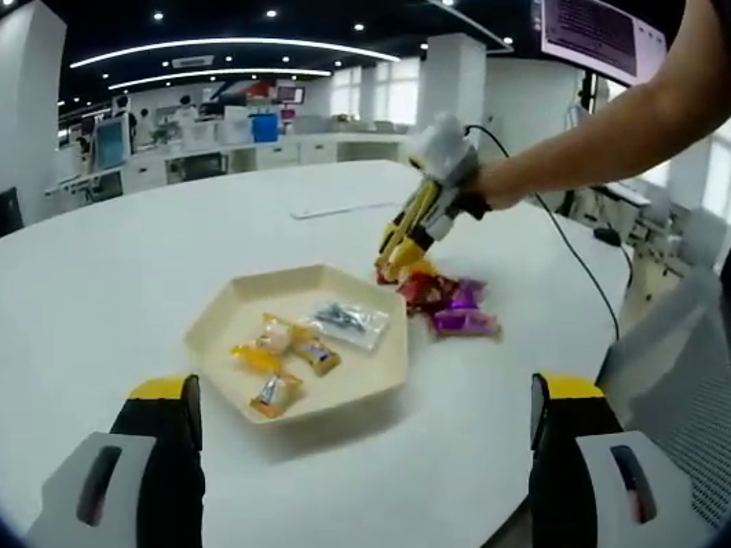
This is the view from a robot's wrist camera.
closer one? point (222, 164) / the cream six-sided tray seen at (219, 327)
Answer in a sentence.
Comparing point (222, 164) with the cream six-sided tray seen at (219, 327), the nearer to the camera is the cream six-sided tray seen at (219, 327).
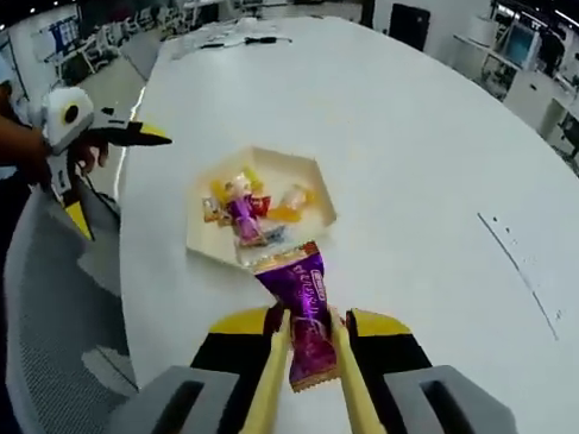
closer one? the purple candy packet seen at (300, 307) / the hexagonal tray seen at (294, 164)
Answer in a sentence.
Comparing the purple candy packet seen at (300, 307) with the hexagonal tray seen at (294, 164), the nearer to the camera is the purple candy packet.
